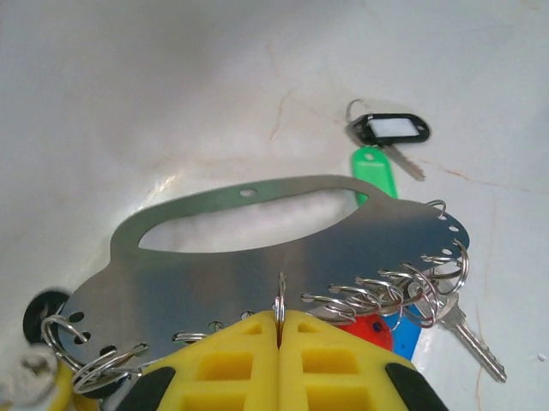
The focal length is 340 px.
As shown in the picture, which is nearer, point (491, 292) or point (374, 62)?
point (491, 292)

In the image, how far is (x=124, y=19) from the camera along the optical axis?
22.3cm

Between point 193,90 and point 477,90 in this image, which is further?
point 477,90

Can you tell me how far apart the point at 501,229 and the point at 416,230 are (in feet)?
0.25

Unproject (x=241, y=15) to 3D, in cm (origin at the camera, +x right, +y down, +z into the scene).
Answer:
(-2.4, -13.8, 24.4)

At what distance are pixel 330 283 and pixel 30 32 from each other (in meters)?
0.23

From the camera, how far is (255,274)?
119 mm

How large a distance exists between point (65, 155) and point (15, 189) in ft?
0.09

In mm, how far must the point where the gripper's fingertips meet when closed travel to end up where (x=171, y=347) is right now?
34

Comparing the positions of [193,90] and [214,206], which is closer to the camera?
[214,206]

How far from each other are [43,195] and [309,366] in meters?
0.14

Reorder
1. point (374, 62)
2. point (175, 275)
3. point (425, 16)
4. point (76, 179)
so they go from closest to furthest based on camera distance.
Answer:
point (175, 275)
point (76, 179)
point (374, 62)
point (425, 16)

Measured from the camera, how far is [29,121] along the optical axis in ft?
0.56

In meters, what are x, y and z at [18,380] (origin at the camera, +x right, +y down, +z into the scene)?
(-0.089, 0.061, 0.117)

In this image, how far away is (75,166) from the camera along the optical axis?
0.16 metres

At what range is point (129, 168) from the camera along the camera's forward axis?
166 millimetres

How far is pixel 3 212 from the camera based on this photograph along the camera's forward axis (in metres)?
0.15

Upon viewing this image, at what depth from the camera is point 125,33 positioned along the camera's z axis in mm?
216

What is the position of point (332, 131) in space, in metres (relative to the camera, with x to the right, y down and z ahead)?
(0.034, -0.043, 0.199)

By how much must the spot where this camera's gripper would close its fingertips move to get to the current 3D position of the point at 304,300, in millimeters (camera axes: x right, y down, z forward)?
(8, -3, 18)

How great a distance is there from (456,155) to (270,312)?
17.0 centimetres

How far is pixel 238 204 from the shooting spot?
0.16 meters

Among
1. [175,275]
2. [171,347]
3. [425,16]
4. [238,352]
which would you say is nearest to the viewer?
[238,352]

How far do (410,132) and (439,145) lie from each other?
0.02m

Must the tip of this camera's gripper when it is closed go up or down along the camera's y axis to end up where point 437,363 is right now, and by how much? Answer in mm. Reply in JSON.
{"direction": "down", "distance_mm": 32}

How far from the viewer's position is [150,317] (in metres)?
0.11

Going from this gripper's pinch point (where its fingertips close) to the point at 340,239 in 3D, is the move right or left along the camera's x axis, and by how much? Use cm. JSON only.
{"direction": "right", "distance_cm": 2.5}
